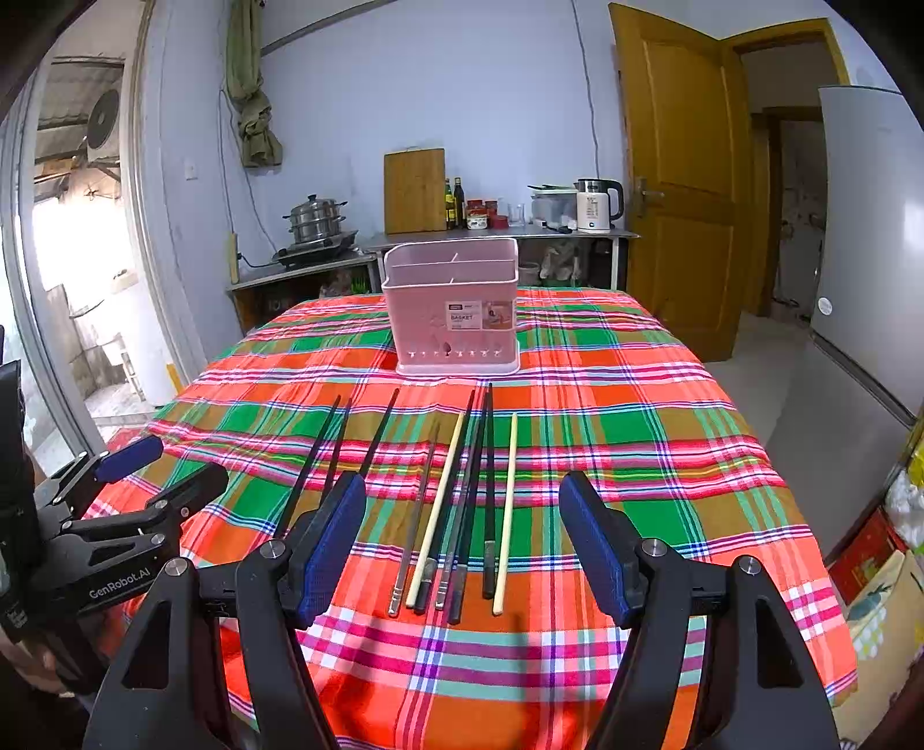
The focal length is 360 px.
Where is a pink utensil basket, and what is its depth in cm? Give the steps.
Position in the image: (450, 292)
Endpoints: (388, 309), (515, 306)
Span in the image = √((515 - 388)² + (309 - 306)²) = 127 px
True span ≈ 13.8 cm
Depth = focal length × true span / span in the image = 360 × 13.8 / 127 = 39.1 cm
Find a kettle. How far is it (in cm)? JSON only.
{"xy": [595, 217], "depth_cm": 127.1}
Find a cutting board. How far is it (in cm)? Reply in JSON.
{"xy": [415, 175], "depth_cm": 153.3}
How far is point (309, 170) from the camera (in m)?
1.517
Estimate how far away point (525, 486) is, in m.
0.255
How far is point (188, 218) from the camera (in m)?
1.017
